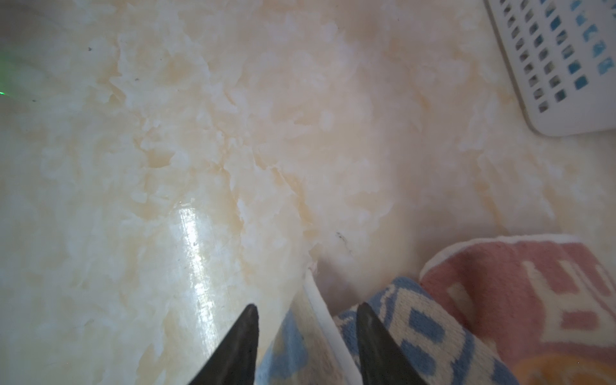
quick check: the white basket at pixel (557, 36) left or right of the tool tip Easy: right.
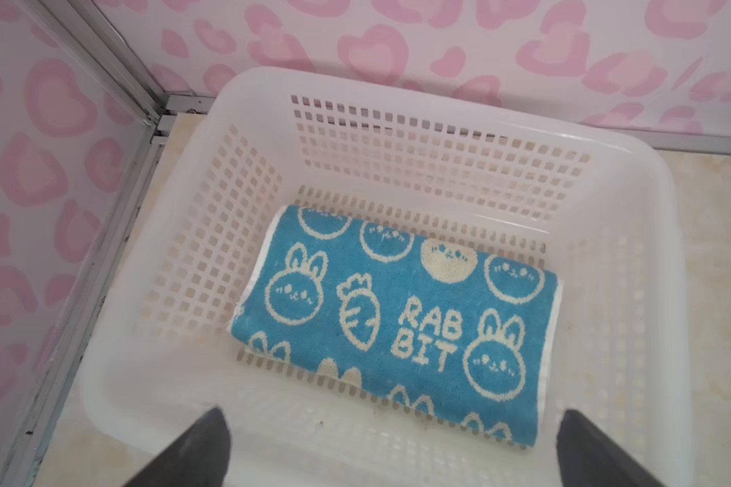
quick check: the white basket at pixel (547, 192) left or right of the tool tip Easy: right.
